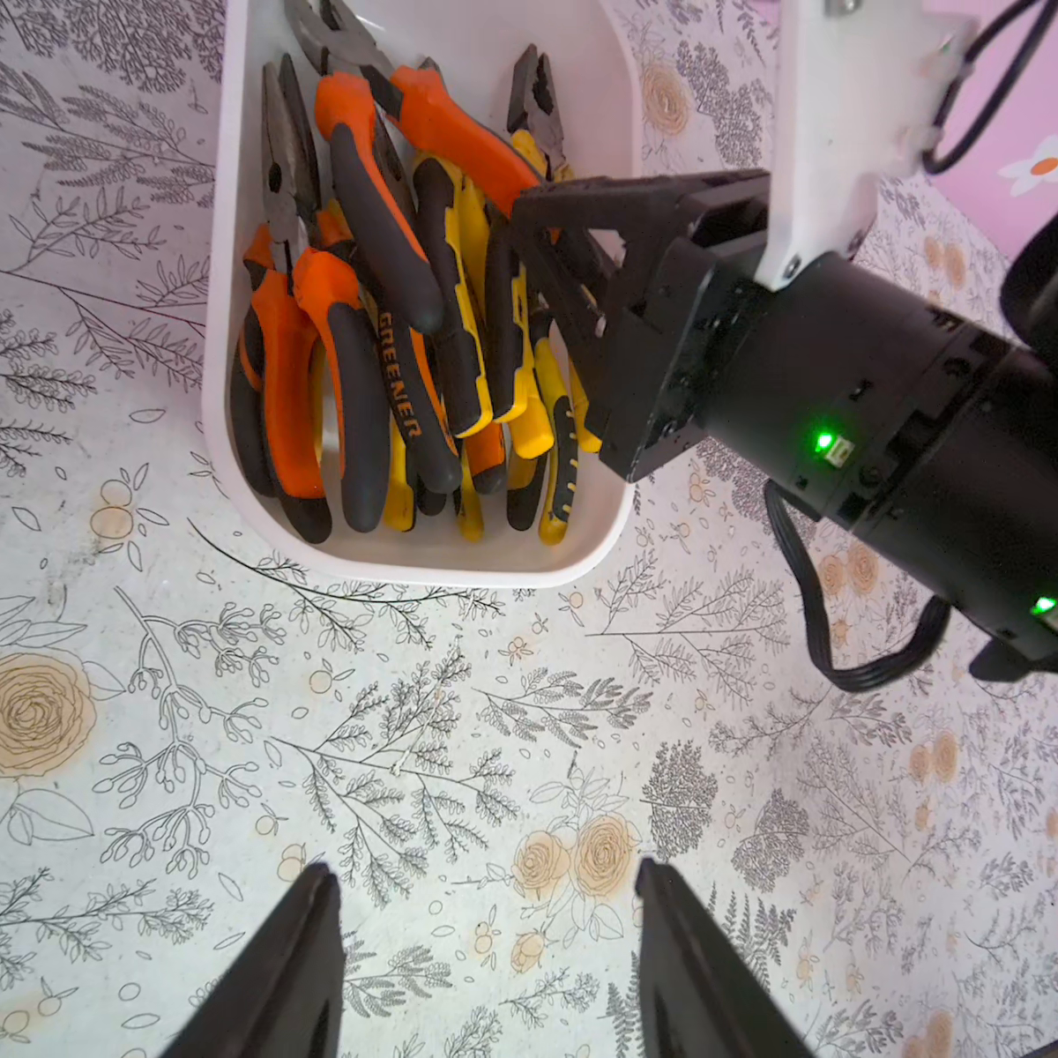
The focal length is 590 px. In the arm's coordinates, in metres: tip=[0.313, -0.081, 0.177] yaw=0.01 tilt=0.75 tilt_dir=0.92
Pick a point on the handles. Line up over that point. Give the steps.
Handles: at (376, 302)
Where the gripper would land: (301, 720)
Gap right in the picture ≈ 0.011 m
Gap up in the picture ≈ 0.145 m
Picture right, in the arm's axes = (cos(yaw), sin(yaw)) = (cos(0.01), sin(0.01)) = (1.000, 0.010)
Picture up, in the arm's axes = (-sin(yaw), cos(yaw)) = (-0.010, 1.000)
Move = gap right × picture right + gap up × picture up = 0.011 × (1.000, 0.010) + 0.145 × (-0.010, 1.000) = (0.010, 0.145) m
New position = tip + move = (0.313, -0.081) + (0.010, 0.145) = (0.323, 0.064) m
Length of the move = √(0.010² + 0.145²) = 0.145 m
Lined up before moving (within 0.02 m)? 0.145 ≥ 0.02, so no
